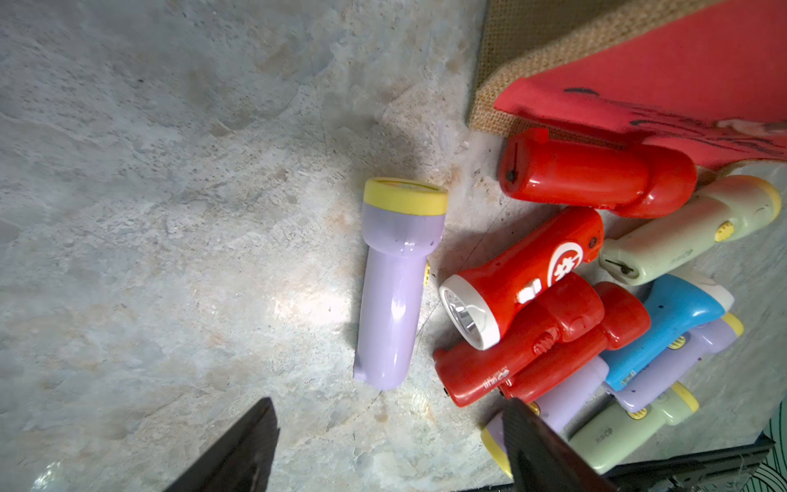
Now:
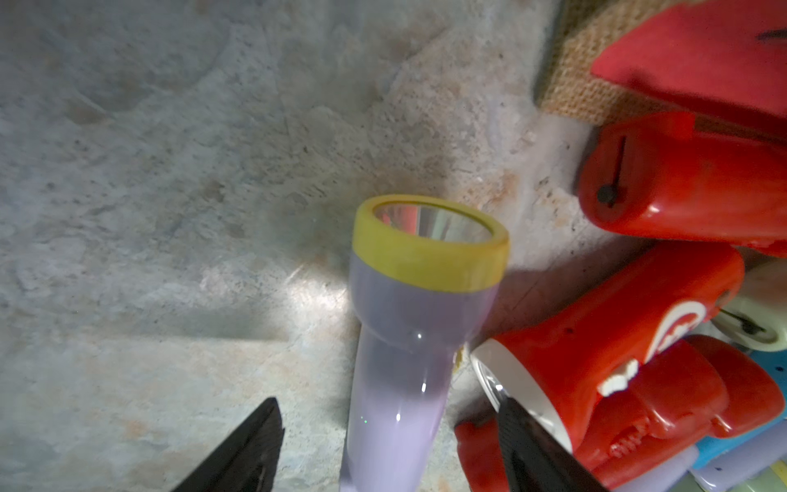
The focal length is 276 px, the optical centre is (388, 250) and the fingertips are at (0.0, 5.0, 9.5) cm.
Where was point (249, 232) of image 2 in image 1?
[299, 200]
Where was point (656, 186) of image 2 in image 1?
[530, 168]
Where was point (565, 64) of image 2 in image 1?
[478, 103]
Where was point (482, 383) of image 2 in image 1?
[450, 314]
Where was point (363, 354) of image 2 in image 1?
[368, 270]
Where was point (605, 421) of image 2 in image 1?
[528, 329]
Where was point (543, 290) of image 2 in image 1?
[486, 245]
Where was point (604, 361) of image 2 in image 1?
[519, 279]
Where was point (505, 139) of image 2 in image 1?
[450, 145]
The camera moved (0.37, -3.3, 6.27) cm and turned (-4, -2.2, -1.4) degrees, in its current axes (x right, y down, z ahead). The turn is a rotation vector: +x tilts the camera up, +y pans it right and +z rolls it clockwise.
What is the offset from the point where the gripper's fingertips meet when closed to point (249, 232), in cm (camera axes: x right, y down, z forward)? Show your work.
In image 1: (299, 200)
Lens distortion: small
Corrected for the turn = (299, 200) rotated by (4, 2.2, 1.4) degrees = (311, 178)
Parallax in x = 311 - 249 = 62 px
Pixels from centre = 311 - 388 = -77 px
Depth = (focal length * move right - pixels from centre * move ahead) / parallax = (276 * 0.37 - (-77) * 6.27) / 62 = (102.12 - (-482.79)) / 62 = 584.91 / 62 = 9.4 cm
Right of the camera = (x - centre x) * depth / focal length = (249 - 388) * 9.4 / 276 = -4.7 cm
Down from the camera = (y - centre y) * depth / focal length = (232 - 250) * 9.4 / 276 = -0.6 cm
From the fingertips = (right, down, depth) - fingertips = (-4.7, -0.6, 9.4) - (0.0, 5.0, 9.5) = (-4.7, -5.6, -0.1) cm
Would closing now pinch that exact spot? no
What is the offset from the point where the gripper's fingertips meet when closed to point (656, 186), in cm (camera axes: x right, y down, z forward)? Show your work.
In image 1: (530, 168)
Lens distortion: small
Corrected for the turn = (530, 168) rotated by (4, 2.2, 1.4) degrees = (550, 148)
Parallax in x = 550 - 656 = -106 px
Pixels from centre = 550 - 388 = 162 px
Depth = (focal length * move right - pixels from centre * move ahead) / parallax = (276 * 0.37 - 162 * 6.27) / (-106) = (102.12 - 1015.74) / (-106) = -913.62 / (-106) = 8.6 cm
Right of the camera = (x - centre x) * depth / focal length = (656 - 388) * 8.6 / 276 = 8.4 cm
Down from the camera = (y - centre y) * depth / focal length = (186 - 250) * 8.6 / 276 = -2.0 cm
From the fingertips = (right, down, depth) - fingertips = (8.4, -2.0, 8.6) - (0.0, 5.0, 9.5) = (8.4, -7.0, -0.9) cm
Would closing now pinch that exact spot? no
